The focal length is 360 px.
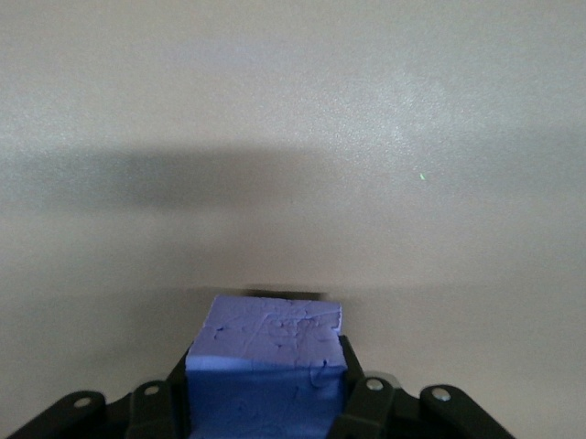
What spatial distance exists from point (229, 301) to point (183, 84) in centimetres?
10.4

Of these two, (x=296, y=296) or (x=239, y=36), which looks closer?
(x=239, y=36)

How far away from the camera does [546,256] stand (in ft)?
0.62

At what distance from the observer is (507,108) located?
0.17 m

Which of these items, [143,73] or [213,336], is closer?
[213,336]

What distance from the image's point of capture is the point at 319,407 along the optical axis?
0.12 m

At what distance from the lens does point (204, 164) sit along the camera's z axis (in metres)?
0.18

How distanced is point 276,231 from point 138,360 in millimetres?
107

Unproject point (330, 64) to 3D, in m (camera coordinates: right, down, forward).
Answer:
(0.017, -0.074, 0.168)

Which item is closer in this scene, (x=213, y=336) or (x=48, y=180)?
(x=213, y=336)

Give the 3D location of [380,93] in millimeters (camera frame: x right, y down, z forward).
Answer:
(41, -62, 171)

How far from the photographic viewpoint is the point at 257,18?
163mm

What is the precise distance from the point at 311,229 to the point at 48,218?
0.14m

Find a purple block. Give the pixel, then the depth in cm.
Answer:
(265,366), 11.9 cm

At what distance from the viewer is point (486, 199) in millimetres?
182

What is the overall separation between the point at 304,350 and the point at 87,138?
0.14 meters

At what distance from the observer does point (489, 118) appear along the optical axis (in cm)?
17.4

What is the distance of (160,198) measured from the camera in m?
0.18
